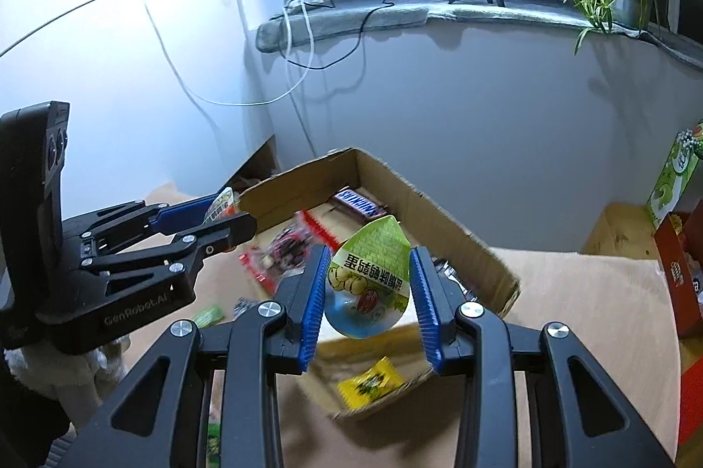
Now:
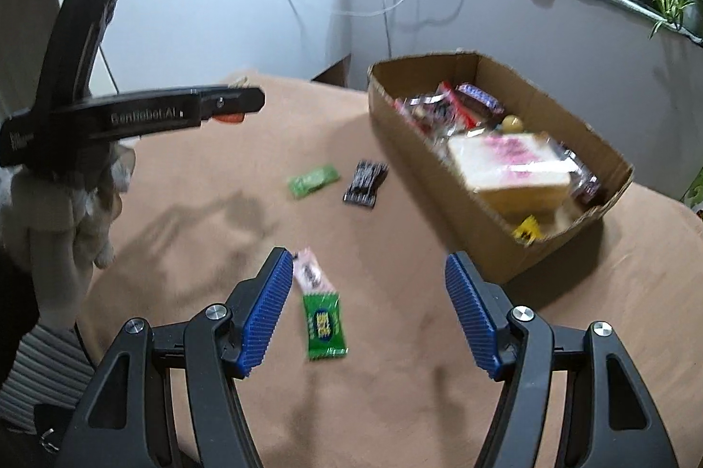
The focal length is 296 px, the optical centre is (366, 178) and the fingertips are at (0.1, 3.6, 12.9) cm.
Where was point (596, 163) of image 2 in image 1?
[481, 274]
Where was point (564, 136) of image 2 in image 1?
[442, 245]
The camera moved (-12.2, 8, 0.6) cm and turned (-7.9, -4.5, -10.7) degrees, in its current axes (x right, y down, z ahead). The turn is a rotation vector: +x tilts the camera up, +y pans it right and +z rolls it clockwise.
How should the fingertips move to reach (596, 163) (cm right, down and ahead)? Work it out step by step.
Match in image 1: (481, 274)
Lens distortion: too large to triangulate
Depth ≈ 22.3 cm
Right of the camera ≈ 22.3 cm
Down from the camera ≈ -1.5 cm
From the fingertips = (right, down, depth) - fingertips = (22.3, -1.5, 22.3) - (0.1, 3.6, 12.9) = (22.2, -5.1, 9.4) cm
Would closing now pinch that exact spot? no
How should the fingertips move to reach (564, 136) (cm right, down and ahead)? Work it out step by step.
Match in image 1: (442, 245)
Lens distortion: too large to triangulate
Depth ≈ 25.6 cm
Right of the camera ≈ 20.6 cm
Down from the camera ≈ -4.4 cm
From the fingertips = (right, down, depth) - fingertips = (20.6, -4.4, 25.6) - (0.1, 3.6, 12.9) = (20.5, -8.0, 12.7) cm
Would closing now pinch that exact spot? no
